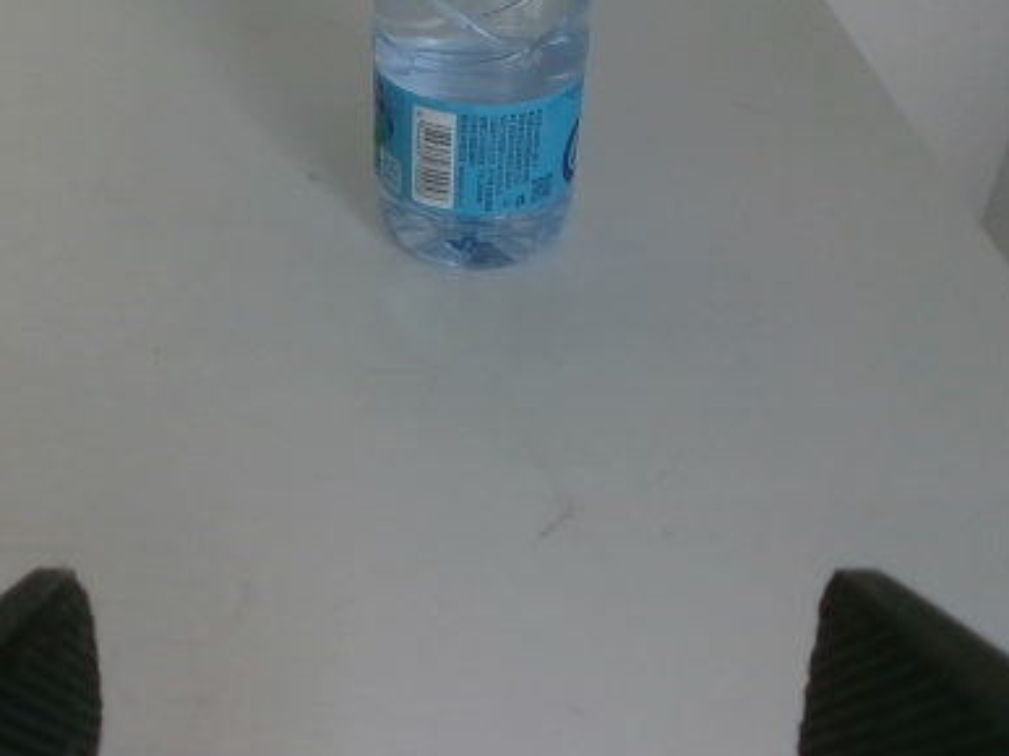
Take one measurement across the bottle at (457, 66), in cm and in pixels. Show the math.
Real size ≈ 6.0 cm
Opposite edges: (376, 66), (582, 66)
Size in pixels = 582 − 376 = 206 px
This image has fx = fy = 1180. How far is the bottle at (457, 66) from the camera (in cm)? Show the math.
Distance = focal length × real size ÷ size in pixels = 1180 × 6.0 ÷ 206 = 34.4 cm
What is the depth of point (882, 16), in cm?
60.7
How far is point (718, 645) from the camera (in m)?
0.26
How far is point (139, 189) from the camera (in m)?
0.41
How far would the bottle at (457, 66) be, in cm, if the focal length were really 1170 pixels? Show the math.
Distance = focal length × real size ÷ size in pixels = 1170 × 6.0 ÷ 206 = 34.1 cm
